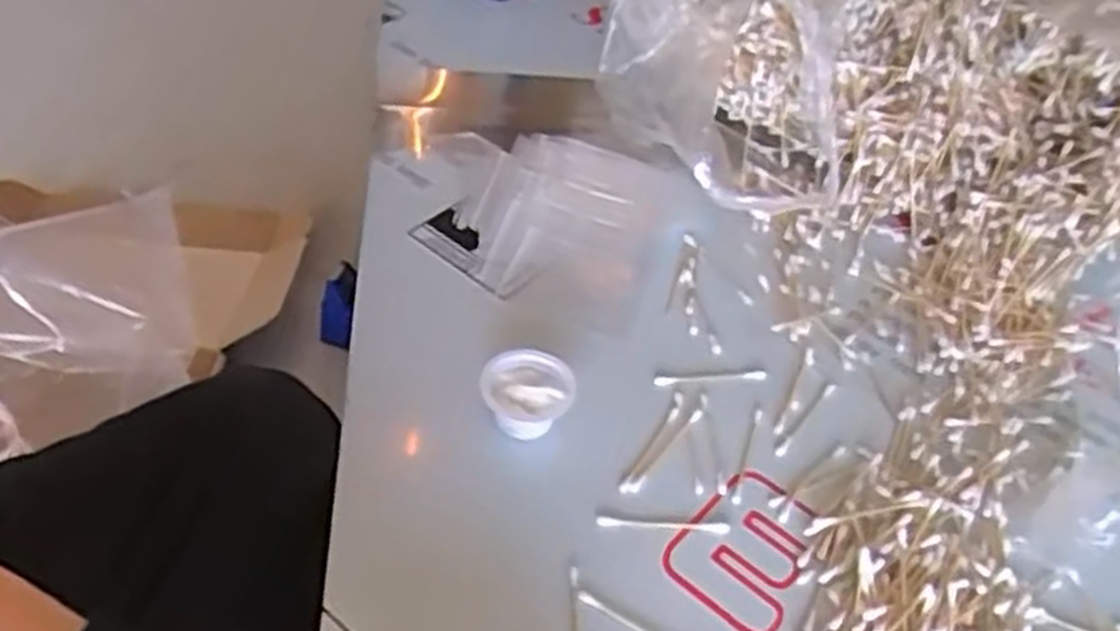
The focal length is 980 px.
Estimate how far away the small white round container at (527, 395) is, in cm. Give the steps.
Edges: (479, 388), (576, 388)
Physical size ≈ 5.7 cm
Apparent size = 576 - 479 = 97 px
Distance = focal length * physical size / apparent size = 980 * 5.7 / 97 = 57.6 cm
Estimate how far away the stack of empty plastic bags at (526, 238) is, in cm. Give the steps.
Edges: (412, 230), (638, 290)
Physical size ≈ 16.7 cm
Apparent size = sqrt((638 - 412)^2 + (290 - 230)^2) = 234 px
Distance = focal length * physical size / apparent size = 980 * 16.7 / 234 = 69.9 cm
